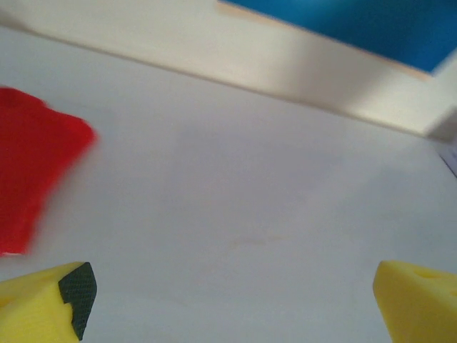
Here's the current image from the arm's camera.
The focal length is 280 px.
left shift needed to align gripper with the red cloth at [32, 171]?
yes
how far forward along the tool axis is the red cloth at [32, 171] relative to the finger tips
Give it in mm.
roughly 161 millimeters
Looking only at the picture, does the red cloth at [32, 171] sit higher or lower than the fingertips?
higher
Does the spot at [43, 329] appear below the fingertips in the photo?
yes
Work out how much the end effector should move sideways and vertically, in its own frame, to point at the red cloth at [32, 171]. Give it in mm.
left: 184 millimeters; down: 40 millimeters
